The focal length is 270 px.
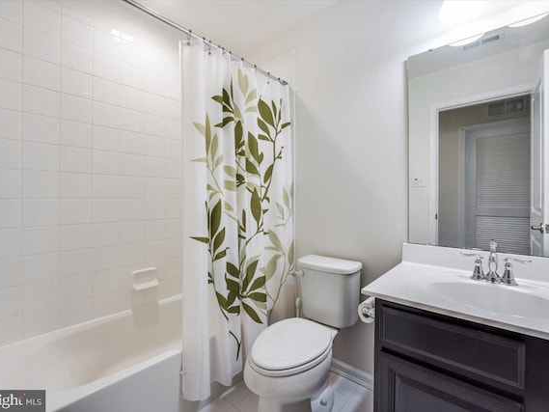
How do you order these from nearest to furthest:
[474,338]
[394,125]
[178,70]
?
[474,338] < [394,125] < [178,70]

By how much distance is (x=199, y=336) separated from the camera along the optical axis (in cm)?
136

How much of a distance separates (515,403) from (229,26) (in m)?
2.49

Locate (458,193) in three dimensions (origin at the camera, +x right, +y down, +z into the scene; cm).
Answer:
(96, -6, 133)

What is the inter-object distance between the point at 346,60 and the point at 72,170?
5.99 ft

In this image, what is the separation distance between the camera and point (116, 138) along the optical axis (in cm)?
183

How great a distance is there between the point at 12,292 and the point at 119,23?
174 cm

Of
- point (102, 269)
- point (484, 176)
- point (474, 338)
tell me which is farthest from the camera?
point (102, 269)

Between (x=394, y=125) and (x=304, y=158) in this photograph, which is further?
(x=304, y=158)

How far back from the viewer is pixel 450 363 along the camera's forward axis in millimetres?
876

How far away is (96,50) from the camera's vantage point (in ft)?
5.71

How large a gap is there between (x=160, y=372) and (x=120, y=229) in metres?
0.98

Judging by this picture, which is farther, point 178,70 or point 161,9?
point 178,70

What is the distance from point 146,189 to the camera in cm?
199

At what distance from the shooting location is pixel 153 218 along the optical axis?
203 cm

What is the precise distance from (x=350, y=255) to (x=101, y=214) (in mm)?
1633

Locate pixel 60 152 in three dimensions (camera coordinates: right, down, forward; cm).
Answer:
(-124, -31, 161)

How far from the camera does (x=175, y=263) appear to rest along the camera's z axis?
215 cm

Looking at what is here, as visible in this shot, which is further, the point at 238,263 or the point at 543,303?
the point at 238,263

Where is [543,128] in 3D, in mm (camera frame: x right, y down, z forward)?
(1151, -329, 1075)

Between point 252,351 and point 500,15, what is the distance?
1.97 metres

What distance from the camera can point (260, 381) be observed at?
1170 millimetres

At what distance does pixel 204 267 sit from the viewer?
4.45 ft
